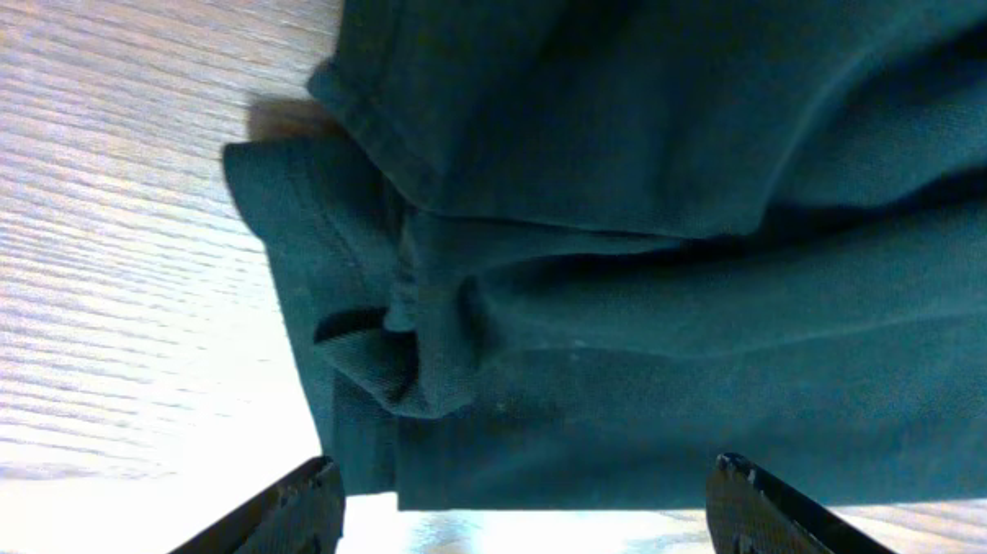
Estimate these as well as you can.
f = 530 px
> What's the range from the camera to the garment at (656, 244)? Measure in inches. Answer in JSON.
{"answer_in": 5.1}
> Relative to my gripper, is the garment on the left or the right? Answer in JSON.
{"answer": "right"}
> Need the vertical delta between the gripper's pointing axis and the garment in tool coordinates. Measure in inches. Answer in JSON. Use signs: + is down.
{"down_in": -1.0}
